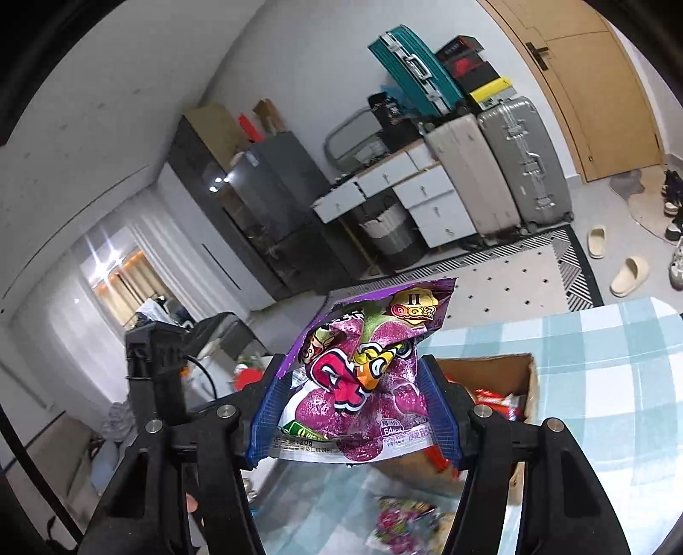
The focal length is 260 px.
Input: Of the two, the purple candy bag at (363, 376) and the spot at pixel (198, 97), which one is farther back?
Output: spot at pixel (198, 97)
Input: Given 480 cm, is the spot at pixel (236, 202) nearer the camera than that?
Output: yes
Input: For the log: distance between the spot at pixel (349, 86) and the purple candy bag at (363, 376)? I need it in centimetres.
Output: 227.4
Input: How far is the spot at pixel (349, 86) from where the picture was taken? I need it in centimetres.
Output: 160.0
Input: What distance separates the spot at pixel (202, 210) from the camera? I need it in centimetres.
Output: 264.7
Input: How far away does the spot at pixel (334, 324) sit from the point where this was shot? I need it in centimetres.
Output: 11.0
